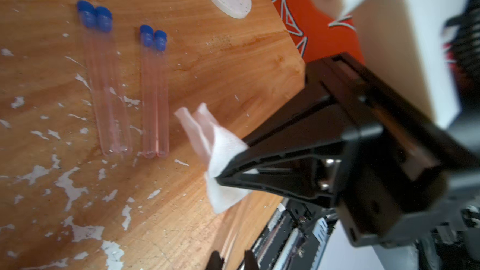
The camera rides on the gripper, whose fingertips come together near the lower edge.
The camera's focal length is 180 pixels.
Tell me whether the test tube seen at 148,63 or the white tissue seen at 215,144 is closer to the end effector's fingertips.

the white tissue

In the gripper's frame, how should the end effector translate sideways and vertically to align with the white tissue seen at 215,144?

11 mm left, 45 mm up

